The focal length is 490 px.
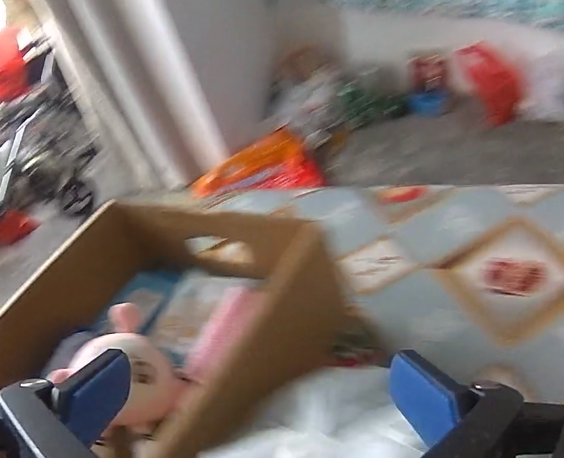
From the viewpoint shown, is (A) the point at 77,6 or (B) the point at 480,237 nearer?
(B) the point at 480,237

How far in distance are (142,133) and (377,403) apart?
143.9cm

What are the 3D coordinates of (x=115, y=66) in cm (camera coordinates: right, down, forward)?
(-50.5, -50.1, 139.9)

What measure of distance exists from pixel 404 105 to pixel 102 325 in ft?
4.537

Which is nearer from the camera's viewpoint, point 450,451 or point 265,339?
point 450,451

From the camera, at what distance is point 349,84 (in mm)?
1625

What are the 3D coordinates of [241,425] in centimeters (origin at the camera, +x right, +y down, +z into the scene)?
(-2.8, 13.9, 33.1)

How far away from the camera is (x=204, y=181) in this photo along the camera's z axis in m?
1.527

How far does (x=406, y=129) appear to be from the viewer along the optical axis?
1560 mm

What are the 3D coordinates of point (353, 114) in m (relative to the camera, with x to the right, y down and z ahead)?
(0.243, -0.388, 1.641)

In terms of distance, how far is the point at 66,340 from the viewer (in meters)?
0.461

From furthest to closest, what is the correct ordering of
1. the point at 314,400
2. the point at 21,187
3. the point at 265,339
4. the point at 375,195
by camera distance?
1. the point at 21,187
2. the point at 375,195
3. the point at 265,339
4. the point at 314,400

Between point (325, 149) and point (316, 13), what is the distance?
507mm

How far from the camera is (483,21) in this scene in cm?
140.3

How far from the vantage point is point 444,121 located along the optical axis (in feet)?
5.030

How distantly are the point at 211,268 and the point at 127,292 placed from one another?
0.363 feet

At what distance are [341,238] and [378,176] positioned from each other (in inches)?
35.72

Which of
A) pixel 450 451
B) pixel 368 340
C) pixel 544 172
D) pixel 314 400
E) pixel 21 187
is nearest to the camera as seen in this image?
pixel 450 451

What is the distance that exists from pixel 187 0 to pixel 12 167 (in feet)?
2.558

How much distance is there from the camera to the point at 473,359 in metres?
0.382

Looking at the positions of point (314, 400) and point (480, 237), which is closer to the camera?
point (314, 400)

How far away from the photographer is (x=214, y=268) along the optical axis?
1.745 ft

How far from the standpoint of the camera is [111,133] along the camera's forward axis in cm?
159.6
